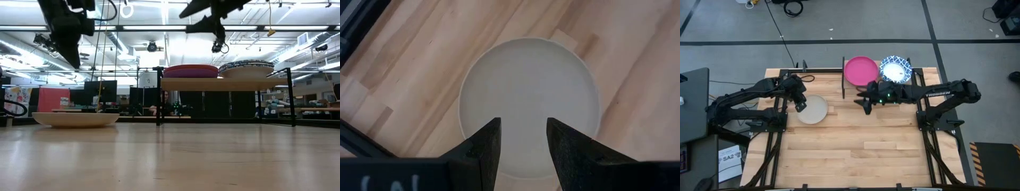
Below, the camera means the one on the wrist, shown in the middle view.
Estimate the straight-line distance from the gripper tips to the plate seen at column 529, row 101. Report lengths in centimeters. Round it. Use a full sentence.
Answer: From the end effector fingertips to the plate seen at column 529, row 101 it is 16 cm.
